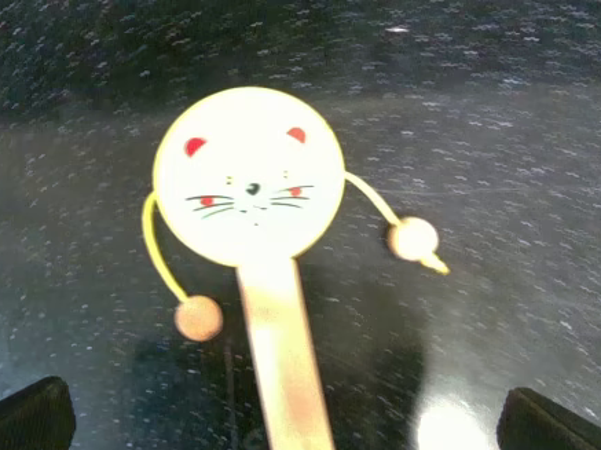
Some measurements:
Is the rattle beyond where the jaws end up after a 1.5 cm advance along their pointing direction? Yes or no?
yes
Could you work out how far sideways the hand has to go to line up with the rattle, in cm?
left by 0.9 cm
